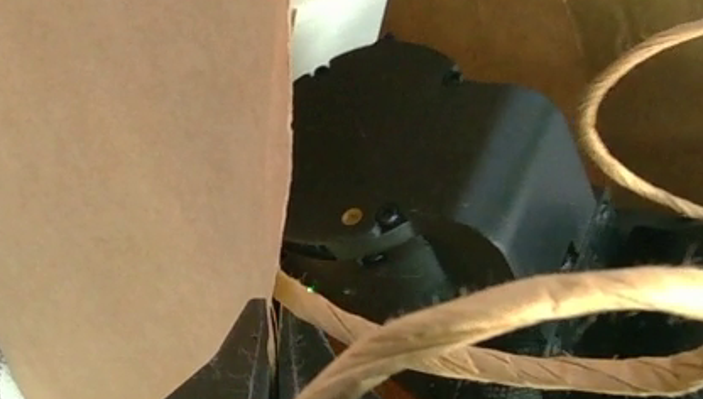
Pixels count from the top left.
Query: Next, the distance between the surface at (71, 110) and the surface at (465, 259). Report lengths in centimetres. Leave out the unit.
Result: 11
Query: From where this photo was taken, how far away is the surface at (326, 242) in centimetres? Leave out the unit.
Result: 15
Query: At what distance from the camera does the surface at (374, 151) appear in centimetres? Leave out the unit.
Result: 15
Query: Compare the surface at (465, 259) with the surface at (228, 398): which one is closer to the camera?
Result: surface at (228, 398)
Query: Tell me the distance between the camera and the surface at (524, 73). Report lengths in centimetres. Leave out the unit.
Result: 24
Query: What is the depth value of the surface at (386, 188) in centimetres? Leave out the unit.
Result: 15
